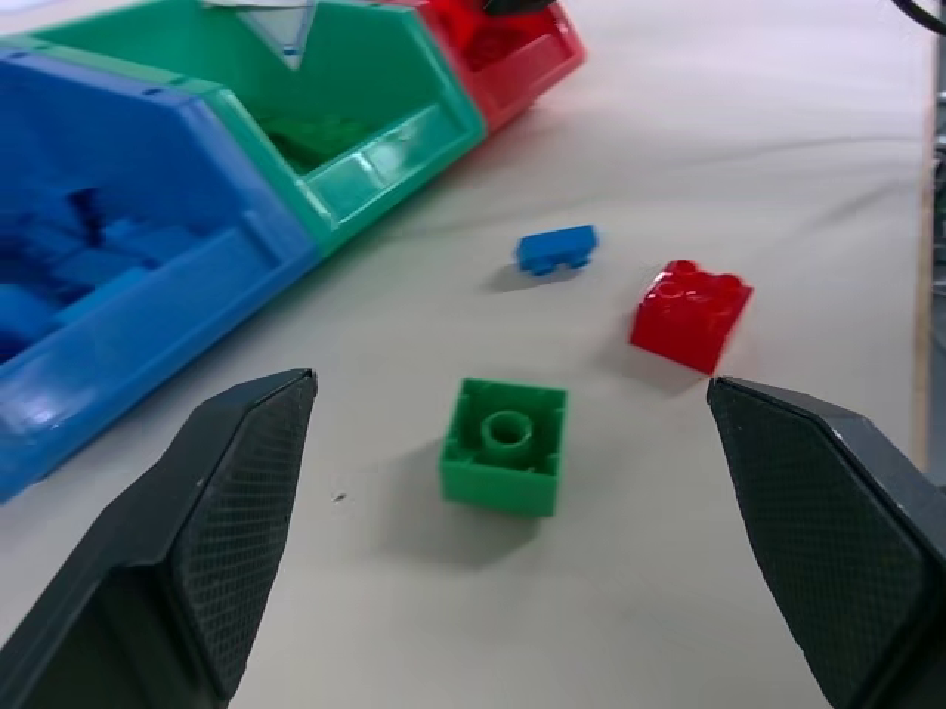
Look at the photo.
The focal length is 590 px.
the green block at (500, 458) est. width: 3 cm
